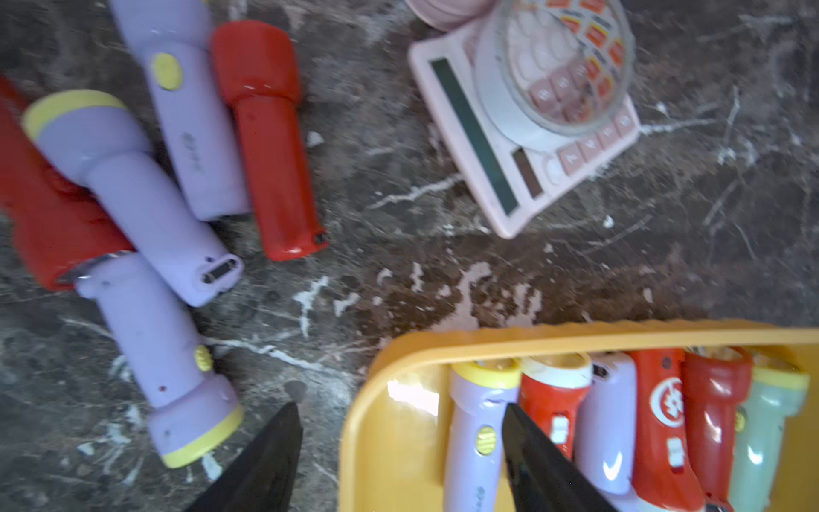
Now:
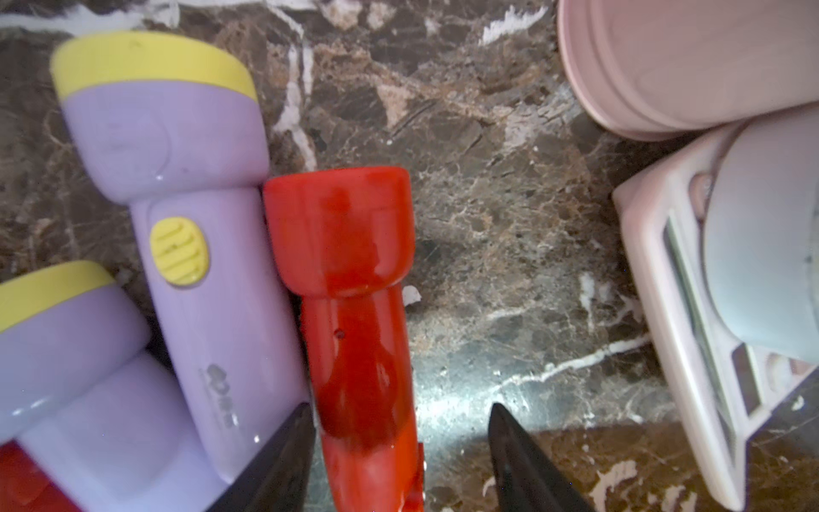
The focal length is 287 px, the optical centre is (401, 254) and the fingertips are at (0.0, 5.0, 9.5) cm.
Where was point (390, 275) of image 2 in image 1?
[281, 89]
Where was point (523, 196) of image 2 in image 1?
[382, 72]
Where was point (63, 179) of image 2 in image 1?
[105, 67]
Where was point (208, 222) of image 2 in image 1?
[181, 59]
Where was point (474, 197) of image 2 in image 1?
[350, 73]
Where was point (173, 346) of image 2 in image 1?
[165, 125]
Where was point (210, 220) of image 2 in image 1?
[182, 58]
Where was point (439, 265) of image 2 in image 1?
[331, 118]
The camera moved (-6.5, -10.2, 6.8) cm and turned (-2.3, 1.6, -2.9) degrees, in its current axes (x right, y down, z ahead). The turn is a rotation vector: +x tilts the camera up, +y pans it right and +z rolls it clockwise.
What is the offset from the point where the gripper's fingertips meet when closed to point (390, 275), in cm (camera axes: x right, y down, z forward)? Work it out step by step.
Match in image 1: (281, 89)
Lens distortion: small, but non-square pixels can throw off triangulation
Depth ≈ 8.2 cm
Right of the camera = (x − centre x) × depth ÷ focal length = (390 − 401) × 8.2 ÷ 287 = -0.3 cm
Down from the camera = (y − centre y) × depth ÷ focal length = (275 − 254) × 8.2 ÷ 287 = 0.6 cm
From the fingertips = (right, down, depth) − fingertips = (-0.3, 0.6, 8.2) − (0.0, 5.0, 9.5) = (-0.3, -4.4, -1.3) cm
Between the fingers? no
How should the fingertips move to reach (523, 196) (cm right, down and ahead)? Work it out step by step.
Match in image 1: (382, 72)
Lens distortion: small, but non-square pixels can throw off triangulation
Depth ≈ 12.4 cm
Right of the camera ≈ 5.3 cm
Down from the camera ≈ -2.3 cm
From the fingertips = (right, down, depth) − fingertips = (5.3, -2.3, 12.4) − (0.0, 5.0, 9.5) = (5.3, -7.3, 2.9) cm
Between the fingers? no
